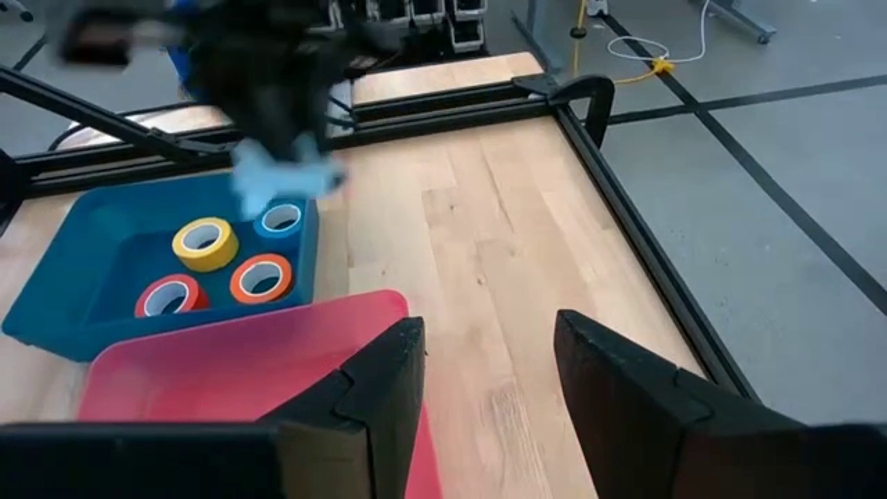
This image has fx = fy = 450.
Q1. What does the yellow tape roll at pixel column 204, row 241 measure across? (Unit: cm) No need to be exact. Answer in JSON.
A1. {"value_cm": 6}

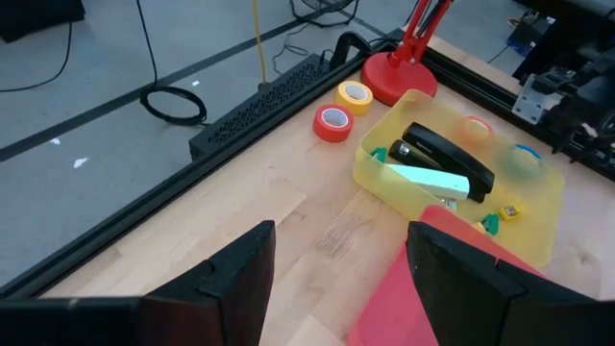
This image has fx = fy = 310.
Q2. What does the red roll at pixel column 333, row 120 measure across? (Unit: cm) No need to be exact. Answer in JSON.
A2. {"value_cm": 6}

